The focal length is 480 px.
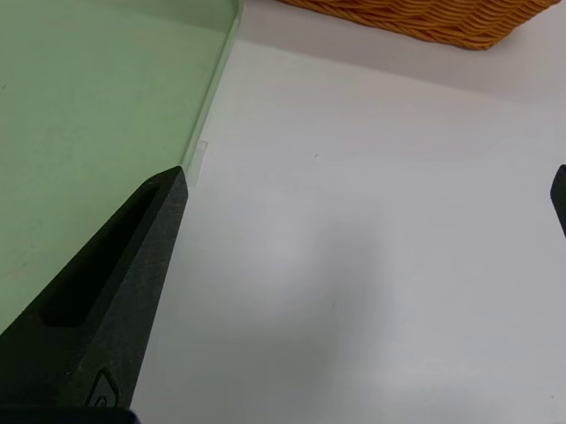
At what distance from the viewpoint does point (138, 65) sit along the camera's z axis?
29.7cm

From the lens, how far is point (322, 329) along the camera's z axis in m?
0.23

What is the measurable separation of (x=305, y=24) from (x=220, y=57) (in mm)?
68

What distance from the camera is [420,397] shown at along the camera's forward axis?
22.1 cm

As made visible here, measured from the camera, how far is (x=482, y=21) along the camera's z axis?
29.5 centimetres

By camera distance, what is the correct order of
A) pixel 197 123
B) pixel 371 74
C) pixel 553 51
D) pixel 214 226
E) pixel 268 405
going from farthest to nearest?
pixel 553 51 > pixel 371 74 > pixel 197 123 > pixel 214 226 > pixel 268 405

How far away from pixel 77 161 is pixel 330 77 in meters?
0.16

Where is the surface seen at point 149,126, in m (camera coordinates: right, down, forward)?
(-0.075, -0.049, 0.278)

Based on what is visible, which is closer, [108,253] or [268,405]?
[108,253]

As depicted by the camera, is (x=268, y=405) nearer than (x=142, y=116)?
Yes

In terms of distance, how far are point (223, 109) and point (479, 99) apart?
0.17 metres

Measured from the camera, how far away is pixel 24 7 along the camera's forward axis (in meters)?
0.31

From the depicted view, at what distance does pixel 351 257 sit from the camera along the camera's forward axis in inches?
9.90

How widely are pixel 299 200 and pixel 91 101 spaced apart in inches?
5.21

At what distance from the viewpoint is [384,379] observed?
0.735 feet

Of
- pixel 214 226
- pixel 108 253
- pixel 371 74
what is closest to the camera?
pixel 108 253

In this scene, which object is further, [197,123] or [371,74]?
[371,74]

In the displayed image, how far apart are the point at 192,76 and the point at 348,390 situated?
0.20 m

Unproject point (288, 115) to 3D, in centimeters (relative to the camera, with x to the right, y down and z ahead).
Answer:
(0.4, -5.9, 29.1)

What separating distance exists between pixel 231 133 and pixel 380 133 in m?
0.09

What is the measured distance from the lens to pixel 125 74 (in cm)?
29.3

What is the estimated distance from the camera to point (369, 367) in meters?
0.23

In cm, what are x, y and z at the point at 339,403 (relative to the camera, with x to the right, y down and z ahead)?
(2.6, 8.7, 21.8)
